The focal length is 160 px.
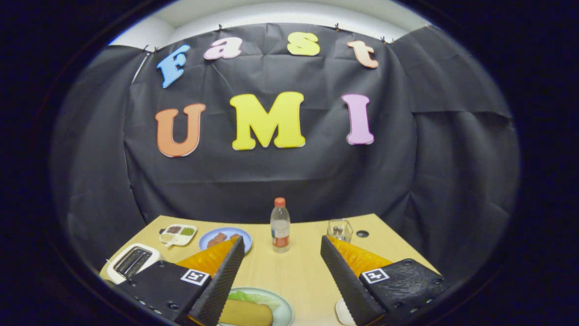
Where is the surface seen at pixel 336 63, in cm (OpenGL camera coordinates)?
(27.6, 65.9, -70.6)

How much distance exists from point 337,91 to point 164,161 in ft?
3.443

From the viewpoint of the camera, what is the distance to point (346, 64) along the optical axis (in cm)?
70.5

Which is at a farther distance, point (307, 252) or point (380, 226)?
point (380, 226)

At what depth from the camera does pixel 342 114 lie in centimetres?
76.2

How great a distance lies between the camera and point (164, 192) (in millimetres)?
692

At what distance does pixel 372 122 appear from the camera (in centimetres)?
76.8

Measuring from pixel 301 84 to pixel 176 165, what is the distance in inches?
32.52

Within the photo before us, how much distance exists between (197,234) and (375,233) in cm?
75.1

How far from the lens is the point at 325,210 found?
84.1cm

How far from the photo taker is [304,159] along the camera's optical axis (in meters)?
0.791

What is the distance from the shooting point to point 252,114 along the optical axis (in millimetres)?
741

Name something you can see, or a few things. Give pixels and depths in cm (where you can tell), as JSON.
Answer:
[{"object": "pale green plate", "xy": [284, 314]}, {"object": "white toaster", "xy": [134, 262]}, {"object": "divided white tray", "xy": [178, 233], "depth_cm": 48.6}, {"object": "water bottle", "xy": [280, 225]}, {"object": "small clear glass", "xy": [340, 230]}, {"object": "tabletop", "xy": [304, 275], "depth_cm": 35.0}]

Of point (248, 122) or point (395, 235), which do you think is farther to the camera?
point (248, 122)

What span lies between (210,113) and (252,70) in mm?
347

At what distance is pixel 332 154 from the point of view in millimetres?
791

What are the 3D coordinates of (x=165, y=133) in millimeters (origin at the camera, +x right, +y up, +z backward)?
(-692, 200, -668)

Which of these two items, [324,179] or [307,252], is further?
[324,179]
